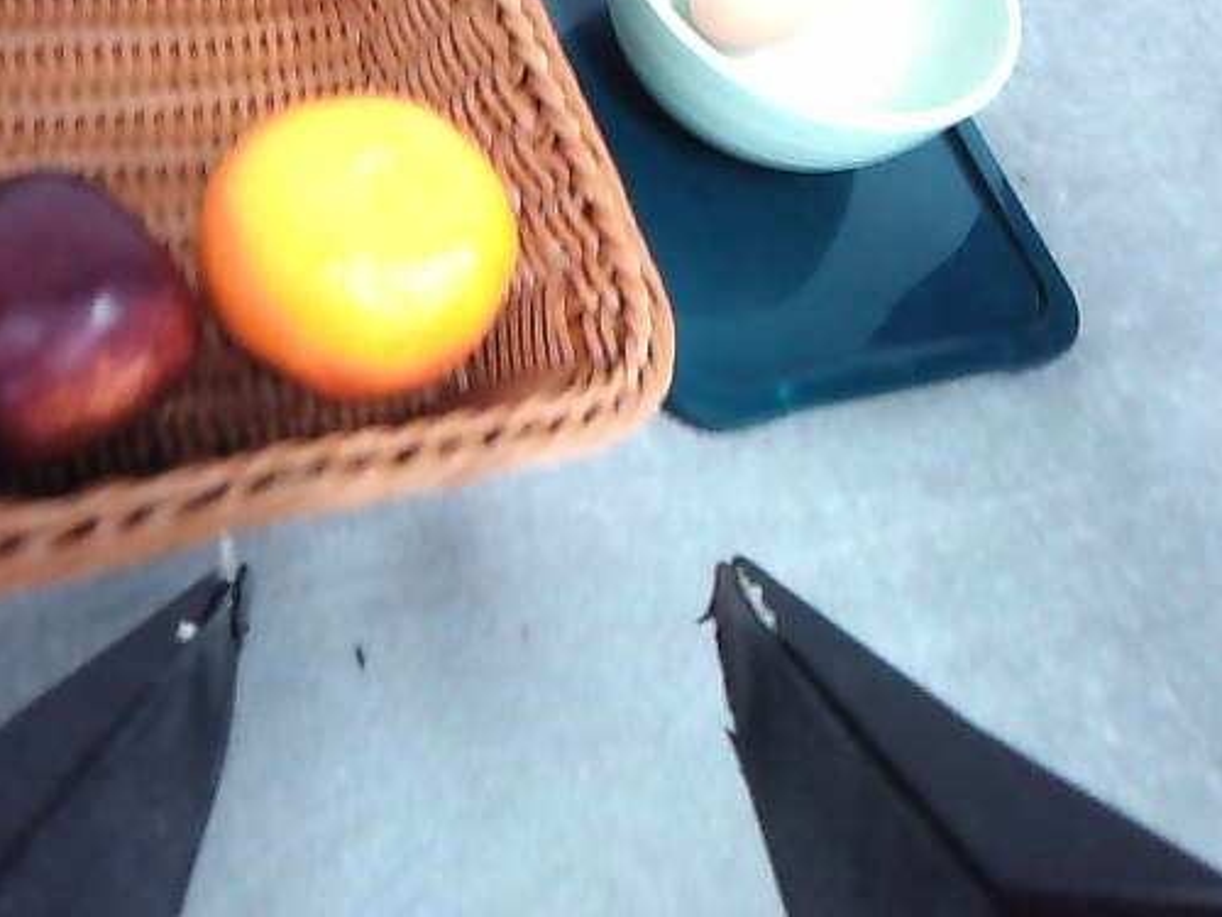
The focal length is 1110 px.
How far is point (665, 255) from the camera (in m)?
0.355
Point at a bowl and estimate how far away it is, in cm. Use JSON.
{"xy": [915, 42], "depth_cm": 38.8}
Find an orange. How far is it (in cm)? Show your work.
Position in the image: (355, 250)
Opposite edges: (223, 164), (492, 318)
Span in pixels = √((492 - 223)² + (318 - 164)²) = 310 px
Actual span ≈ 7.2 cm
Distance from the camera = focal length · actual span / span in pixels = 1110 · 7.2 / 310 = 25.8 cm
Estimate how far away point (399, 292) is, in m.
0.245
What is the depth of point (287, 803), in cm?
25.6
